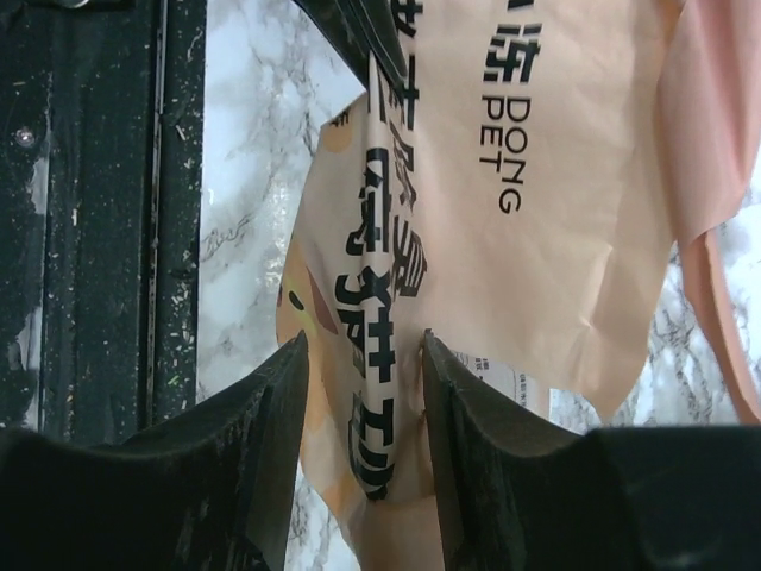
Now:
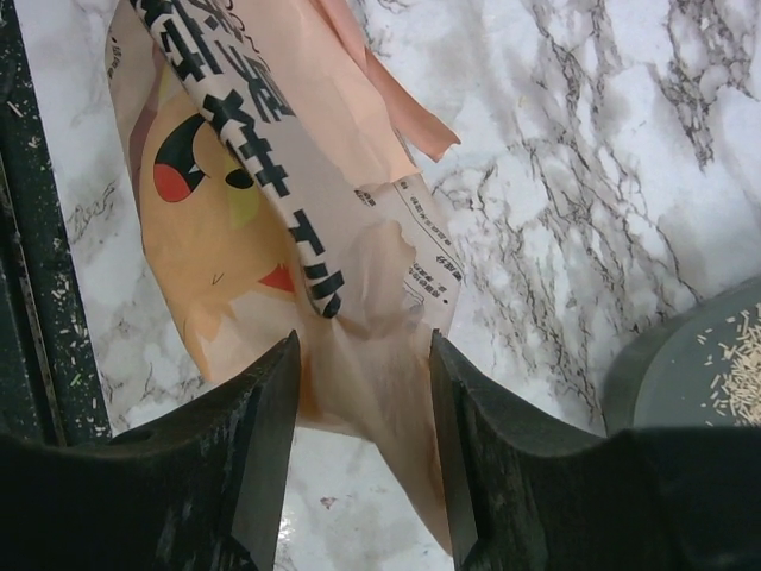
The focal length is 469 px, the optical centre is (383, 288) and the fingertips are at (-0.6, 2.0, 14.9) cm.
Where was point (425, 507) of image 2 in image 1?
out of view
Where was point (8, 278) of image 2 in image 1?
[142, 279]
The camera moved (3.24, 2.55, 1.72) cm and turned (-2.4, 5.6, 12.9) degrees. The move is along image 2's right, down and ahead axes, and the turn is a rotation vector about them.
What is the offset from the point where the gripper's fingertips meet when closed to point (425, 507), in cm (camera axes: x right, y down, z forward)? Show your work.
Same point in image 1: out of view, so can't triangulate
Depth: about 13.1 cm
Right of the camera = (x - centre x) * depth / focal length = (425 - 383) * 13.1 / 469 = 1.2 cm
Down from the camera = (y - centre y) * depth / focal length = (507 - 288) * 13.1 / 469 = 6.1 cm
Offset = (right, down, depth) - fingertips = (1.2, 6.1, 13.1) - (-0.6, 2.0, 14.9) = (1.8, 4.1, -1.8) cm
Is that point where the fingertips would close? maybe
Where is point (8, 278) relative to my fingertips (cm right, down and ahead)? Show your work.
Same point in image 1: (142, 279)
Lens distortion: small
Corrected for the turn = (142, 279) rotated by (2.4, -5.6, -12.9) degrees = (84, 321)
Disparity in x = 84 - 8 = 76 px
Pixels from centre = 84 - 383 = -299 px
Depth = (focal length * move right - pixels from centre * move ahead) / disparity = (469 * 3.24 - (-299) * 1.72) / 76 = (1519.56 - (-514.28)) / 76 = 2033.84 / 76 = 26.8 cm
Right of the camera: about -21.8 cm
Down from the camera: about -0.5 cm
Offset = (right, down, depth) - fingertips = (-21.8, -0.5, 26.8) - (-0.6, 2.0, 14.9) = (-21.2, -2.5, 11.9) cm
Is that point where the fingertips would close? no
